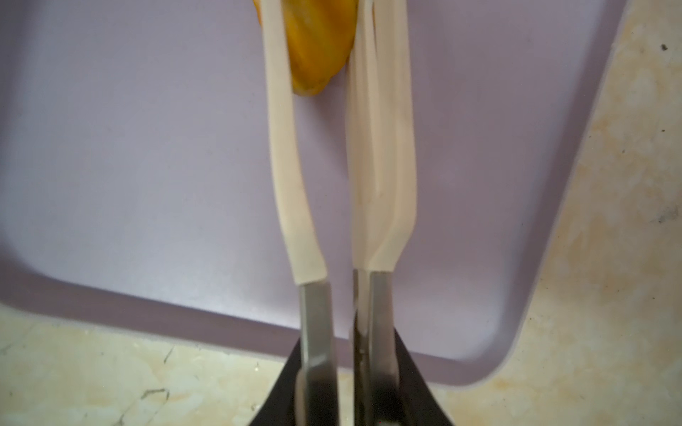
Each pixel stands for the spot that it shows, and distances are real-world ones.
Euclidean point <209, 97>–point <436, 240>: 133 mm.
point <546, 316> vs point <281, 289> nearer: Point <281, 289>.
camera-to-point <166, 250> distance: 110 mm.
